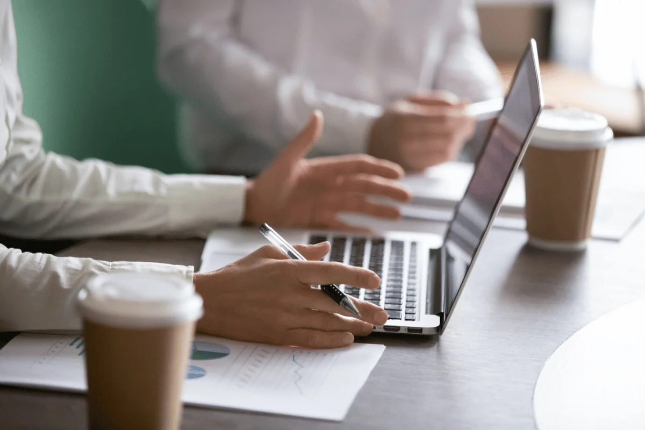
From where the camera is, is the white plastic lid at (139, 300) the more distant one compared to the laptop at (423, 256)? No.
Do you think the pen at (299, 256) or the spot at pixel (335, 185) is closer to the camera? The pen at (299, 256).
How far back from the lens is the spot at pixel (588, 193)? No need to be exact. ~1.18 m.
